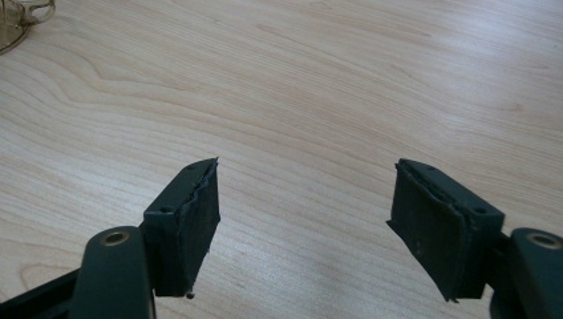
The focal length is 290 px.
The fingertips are 5 cm off the work surface.
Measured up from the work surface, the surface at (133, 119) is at 0 cm.
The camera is 15 cm above the work surface.
